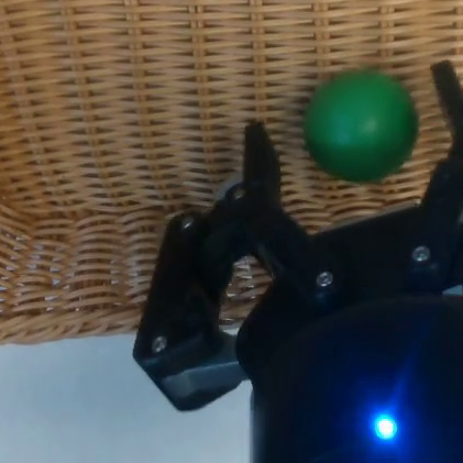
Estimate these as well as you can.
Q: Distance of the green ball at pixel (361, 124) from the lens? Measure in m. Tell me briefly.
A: Looking through the camera, the green ball at pixel (361, 124) is about 0.240 metres away.
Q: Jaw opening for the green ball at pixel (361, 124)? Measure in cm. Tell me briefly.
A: The true width of the green ball at pixel (361, 124) is 4.2 centimetres.
